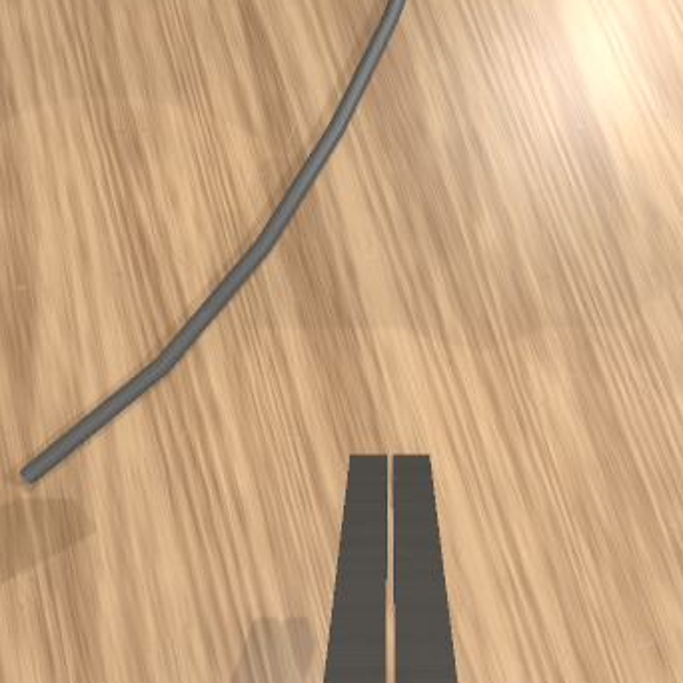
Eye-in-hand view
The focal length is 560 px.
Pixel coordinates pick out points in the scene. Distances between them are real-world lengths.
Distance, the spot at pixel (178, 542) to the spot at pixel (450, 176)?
about 0.133 m
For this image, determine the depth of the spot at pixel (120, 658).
about 0.167 m
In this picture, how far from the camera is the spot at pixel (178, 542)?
about 0.168 m
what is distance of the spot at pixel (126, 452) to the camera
about 0.172 m
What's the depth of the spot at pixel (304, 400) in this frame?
about 0.169 m
